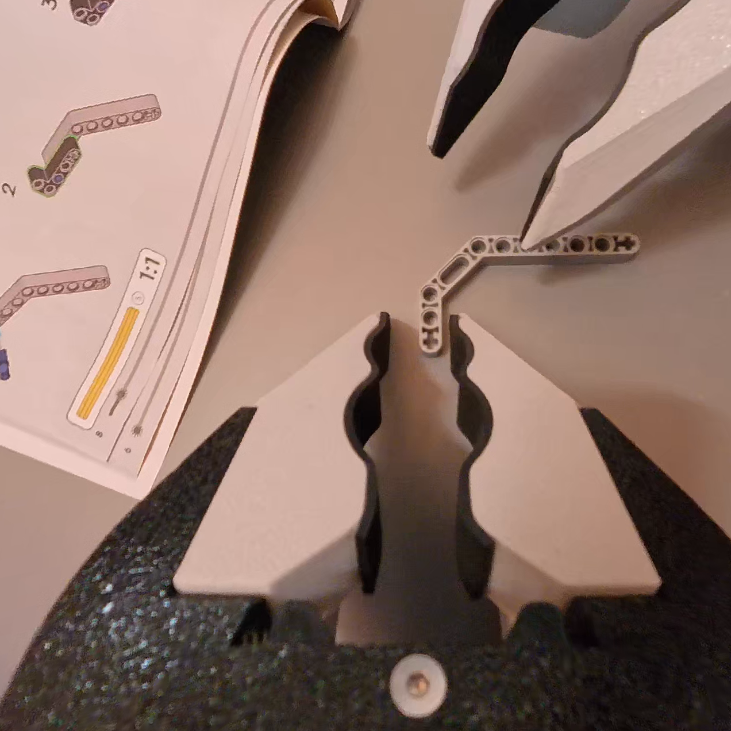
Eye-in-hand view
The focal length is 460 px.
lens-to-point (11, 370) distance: 6.9 inches.
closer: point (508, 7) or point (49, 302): Point (508, 7).
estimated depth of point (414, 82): 6.8 inches.
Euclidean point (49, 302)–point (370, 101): 5.3 inches.
